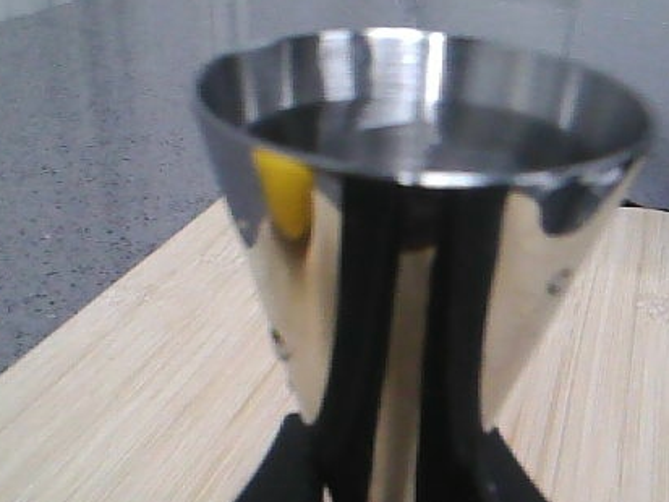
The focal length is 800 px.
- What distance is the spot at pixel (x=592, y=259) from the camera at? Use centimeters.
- Looks like 31.1 cm.
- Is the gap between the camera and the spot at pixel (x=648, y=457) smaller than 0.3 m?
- yes
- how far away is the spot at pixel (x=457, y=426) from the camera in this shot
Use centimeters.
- Around 8.4 cm.
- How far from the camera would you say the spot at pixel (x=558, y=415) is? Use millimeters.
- I'd say 232 mm.
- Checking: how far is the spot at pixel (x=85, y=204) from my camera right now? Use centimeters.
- About 38.1 cm from the camera.
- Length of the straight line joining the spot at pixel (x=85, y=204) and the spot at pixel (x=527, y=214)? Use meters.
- Around 0.342 m, point to point.
